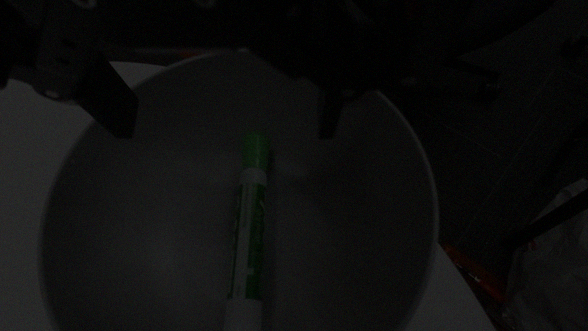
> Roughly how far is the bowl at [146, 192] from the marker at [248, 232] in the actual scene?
6.6 cm.
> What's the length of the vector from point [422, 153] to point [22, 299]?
24.1 cm.
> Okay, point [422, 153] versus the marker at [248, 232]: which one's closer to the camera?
Point [422, 153].
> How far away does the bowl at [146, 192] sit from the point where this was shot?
19.8 cm.
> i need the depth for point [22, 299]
20.1 cm.
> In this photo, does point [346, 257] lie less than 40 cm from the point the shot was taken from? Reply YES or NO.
YES.
